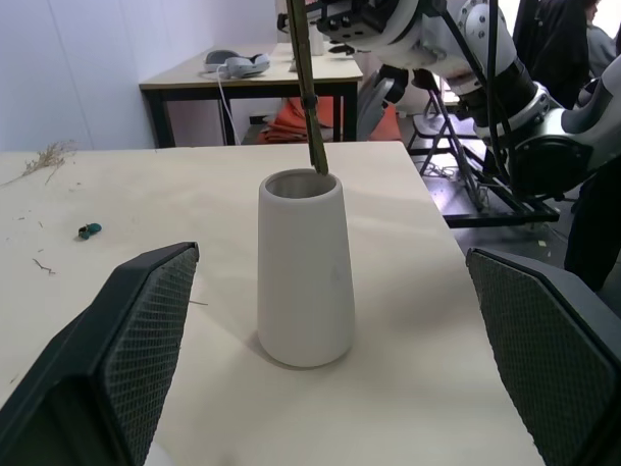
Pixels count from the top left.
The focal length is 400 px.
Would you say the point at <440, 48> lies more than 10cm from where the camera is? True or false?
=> True.
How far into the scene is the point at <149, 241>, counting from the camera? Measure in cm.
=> 45.5cm.
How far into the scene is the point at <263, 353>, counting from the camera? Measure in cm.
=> 30.1cm.
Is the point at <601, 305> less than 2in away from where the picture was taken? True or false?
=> False.
